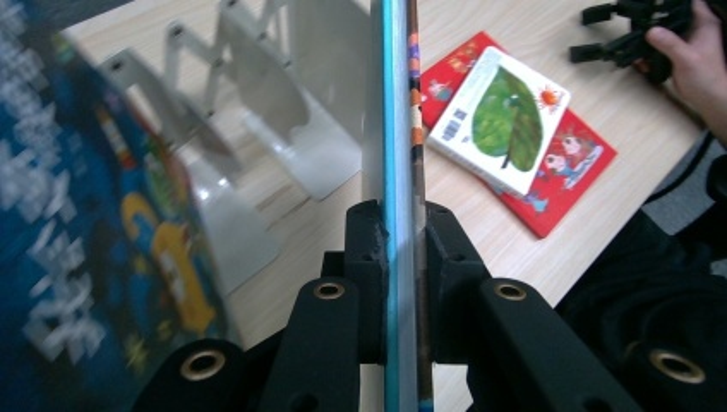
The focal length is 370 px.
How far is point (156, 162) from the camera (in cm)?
29.8
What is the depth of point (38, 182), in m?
0.143
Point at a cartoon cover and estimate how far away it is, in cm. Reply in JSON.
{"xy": [110, 297], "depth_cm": 16.1}
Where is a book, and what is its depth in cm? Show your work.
Pixel: (492, 131)
Endpoints: (456, 91), (546, 148)
Apparent span = sqrt((546 - 456)**2 + (148 - 91)**2) = 107 px
True span ~ 12.8 cm
Depth = focal length * true span / apparent span = 370 * 12.8 / 107 = 44.3 cm
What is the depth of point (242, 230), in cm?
38.1
